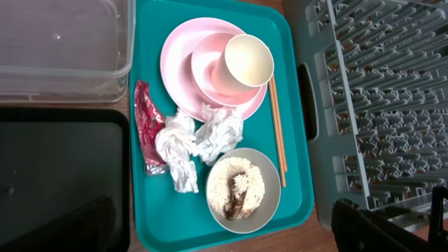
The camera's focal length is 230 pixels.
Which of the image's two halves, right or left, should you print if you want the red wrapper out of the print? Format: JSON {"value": "right"}
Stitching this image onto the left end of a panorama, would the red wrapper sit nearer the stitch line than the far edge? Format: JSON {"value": "no"}
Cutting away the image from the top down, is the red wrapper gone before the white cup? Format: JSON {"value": "no"}
